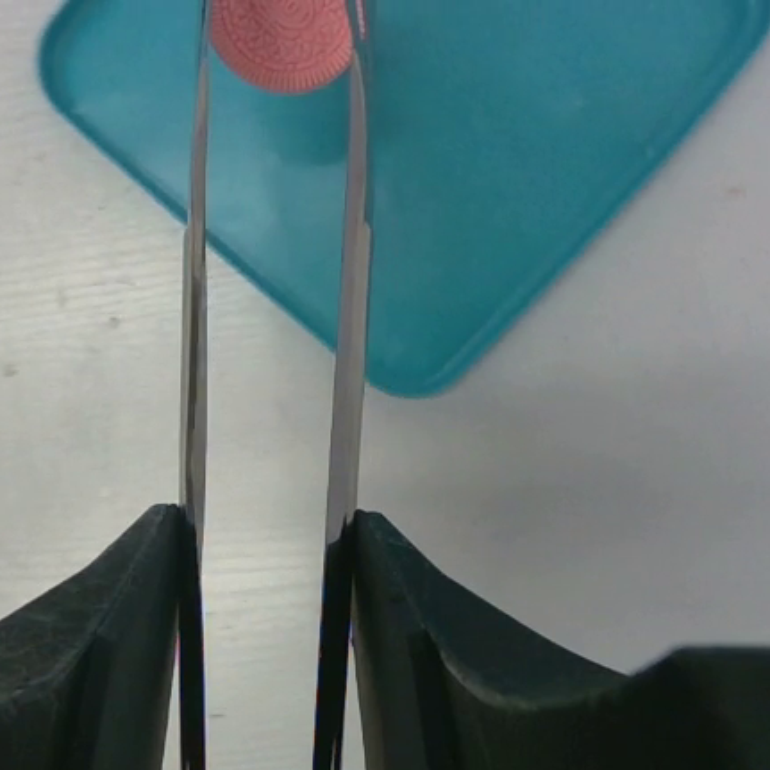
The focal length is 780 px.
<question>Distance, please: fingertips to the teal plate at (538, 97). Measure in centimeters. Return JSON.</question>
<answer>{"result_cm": 19.2}</answer>
